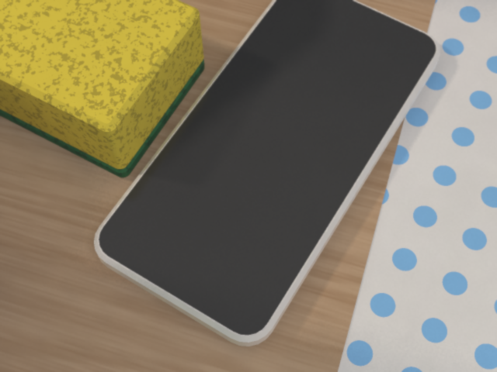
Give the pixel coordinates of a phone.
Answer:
[267,163]

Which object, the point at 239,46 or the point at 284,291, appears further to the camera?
the point at 239,46

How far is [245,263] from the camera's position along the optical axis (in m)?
0.270

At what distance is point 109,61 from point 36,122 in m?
0.040

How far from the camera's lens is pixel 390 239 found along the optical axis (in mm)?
284

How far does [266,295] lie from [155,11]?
0.111 m

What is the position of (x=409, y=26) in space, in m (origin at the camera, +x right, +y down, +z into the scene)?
(0.066, -0.065, 0.317)

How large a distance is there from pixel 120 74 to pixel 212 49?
6.1cm

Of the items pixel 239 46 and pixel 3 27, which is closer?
pixel 3 27

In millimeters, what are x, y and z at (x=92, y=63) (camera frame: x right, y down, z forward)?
(-55, -43, 275)

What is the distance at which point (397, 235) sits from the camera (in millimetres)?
284

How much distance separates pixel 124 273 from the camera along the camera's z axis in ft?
0.889

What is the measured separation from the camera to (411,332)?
0.879 feet

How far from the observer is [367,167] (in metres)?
0.288

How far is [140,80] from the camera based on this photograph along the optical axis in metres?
0.271

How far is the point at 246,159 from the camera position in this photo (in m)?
0.289

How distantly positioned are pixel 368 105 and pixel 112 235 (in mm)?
109
